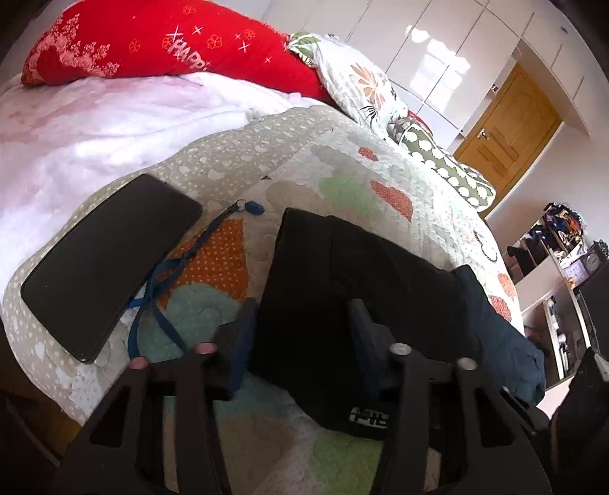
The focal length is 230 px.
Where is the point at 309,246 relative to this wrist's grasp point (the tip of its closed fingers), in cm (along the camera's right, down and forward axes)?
(0.6, -3.7, 3.2)

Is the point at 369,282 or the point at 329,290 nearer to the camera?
the point at 329,290

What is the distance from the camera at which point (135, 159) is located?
0.19m

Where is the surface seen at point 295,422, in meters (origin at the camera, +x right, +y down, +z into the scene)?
(-0.003, 0.106, 0.115)

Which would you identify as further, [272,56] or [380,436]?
[272,56]

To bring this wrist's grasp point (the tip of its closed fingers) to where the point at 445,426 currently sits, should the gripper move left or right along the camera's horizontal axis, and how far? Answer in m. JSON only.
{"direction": "right", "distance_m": 0.048}

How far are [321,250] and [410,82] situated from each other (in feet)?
7.03

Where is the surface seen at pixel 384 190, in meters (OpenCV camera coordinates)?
(0.140, -0.098, 0.370)

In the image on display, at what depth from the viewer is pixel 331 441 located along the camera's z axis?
4.46 inches

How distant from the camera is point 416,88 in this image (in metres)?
1.49

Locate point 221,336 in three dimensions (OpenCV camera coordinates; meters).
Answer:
(-0.032, 0.035, 0.085)

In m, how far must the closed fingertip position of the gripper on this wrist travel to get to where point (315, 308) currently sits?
0.01

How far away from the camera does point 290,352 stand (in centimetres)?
12.0

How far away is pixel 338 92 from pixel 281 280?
24.31 inches

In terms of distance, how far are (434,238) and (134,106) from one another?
1.815 feet

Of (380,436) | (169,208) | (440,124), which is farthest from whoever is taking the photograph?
(440,124)

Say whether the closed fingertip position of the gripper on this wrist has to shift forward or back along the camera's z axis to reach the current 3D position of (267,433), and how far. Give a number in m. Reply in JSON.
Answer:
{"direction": "back", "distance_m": 0.025}

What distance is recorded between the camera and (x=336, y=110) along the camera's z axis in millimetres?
597

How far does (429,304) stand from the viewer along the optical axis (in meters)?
0.19

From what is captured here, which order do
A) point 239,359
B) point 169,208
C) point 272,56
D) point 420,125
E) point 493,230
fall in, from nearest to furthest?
point 239,359 < point 169,208 < point 272,56 < point 420,125 < point 493,230

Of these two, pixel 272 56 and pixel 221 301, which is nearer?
pixel 221 301

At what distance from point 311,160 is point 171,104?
10.82 inches

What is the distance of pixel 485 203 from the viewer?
0.60m

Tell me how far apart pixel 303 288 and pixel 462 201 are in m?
0.71

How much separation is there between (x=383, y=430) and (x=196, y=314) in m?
0.14

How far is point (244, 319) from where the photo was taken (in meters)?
0.10

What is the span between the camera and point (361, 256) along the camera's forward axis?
0.585 feet
